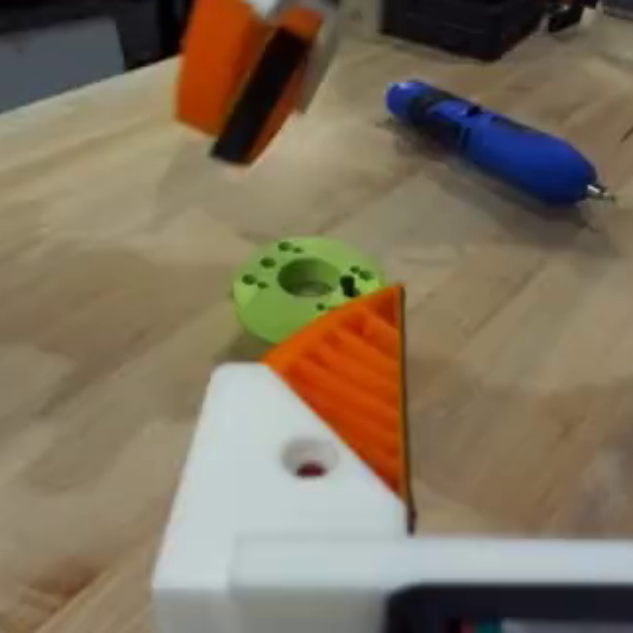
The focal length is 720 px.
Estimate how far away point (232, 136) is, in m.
0.302
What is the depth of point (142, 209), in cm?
50.7
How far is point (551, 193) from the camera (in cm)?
53.9
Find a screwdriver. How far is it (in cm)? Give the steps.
Pixel: (496, 138)
Endpoints: (485, 173), (509, 119)
Size in pixels = √((509 - 485)² + (173 - 119)²) = 59 px
Physical size ≈ 4.6 cm
Distance from the camera = focal length × physical size / size in pixels = 720 × 4.6 / 59 = 56.1 cm
